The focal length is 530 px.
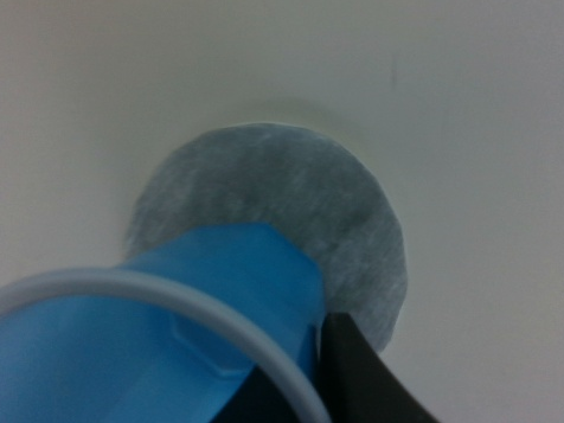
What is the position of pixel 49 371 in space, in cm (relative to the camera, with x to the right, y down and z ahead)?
(-7.2, 4.9, 16.5)

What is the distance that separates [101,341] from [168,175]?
0.174 ft

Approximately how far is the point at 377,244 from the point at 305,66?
2.17 inches

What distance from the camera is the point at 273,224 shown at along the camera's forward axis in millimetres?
155

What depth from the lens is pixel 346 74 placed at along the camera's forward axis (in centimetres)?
15.3

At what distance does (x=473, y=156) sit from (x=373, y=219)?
0.032 m

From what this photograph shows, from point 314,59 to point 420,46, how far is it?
0.097 ft

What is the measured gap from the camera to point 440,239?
152 mm

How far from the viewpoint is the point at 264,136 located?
153 millimetres

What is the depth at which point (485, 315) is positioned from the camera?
15.2 cm

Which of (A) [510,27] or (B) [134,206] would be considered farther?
(B) [134,206]

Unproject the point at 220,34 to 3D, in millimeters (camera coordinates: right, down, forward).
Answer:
(-18, -53, 160)

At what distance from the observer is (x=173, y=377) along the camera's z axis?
155 mm

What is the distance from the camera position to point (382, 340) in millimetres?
153

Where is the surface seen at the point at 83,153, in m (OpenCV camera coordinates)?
(-0.063, -0.019, 0.171)

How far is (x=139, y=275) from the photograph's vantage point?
6.31 inches

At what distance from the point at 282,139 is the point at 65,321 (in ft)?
0.292

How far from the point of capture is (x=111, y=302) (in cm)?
16.1

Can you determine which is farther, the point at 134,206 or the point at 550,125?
the point at 134,206
